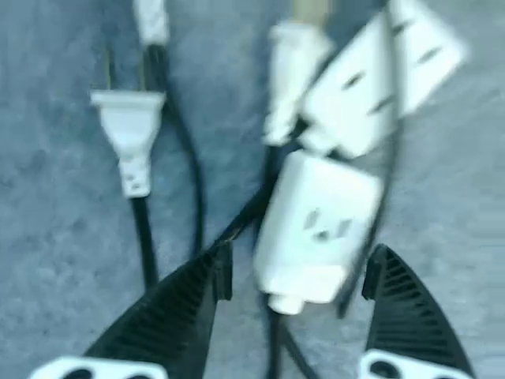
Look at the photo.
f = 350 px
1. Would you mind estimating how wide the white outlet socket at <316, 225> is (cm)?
about 3.4 centimetres
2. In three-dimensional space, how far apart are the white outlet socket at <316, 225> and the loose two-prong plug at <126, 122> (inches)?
about 2.9 inches
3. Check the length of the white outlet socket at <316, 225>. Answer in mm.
about 56 millimetres
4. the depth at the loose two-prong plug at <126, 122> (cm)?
about 12.4 centimetres
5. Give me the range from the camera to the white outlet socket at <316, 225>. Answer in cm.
about 11.4 centimetres
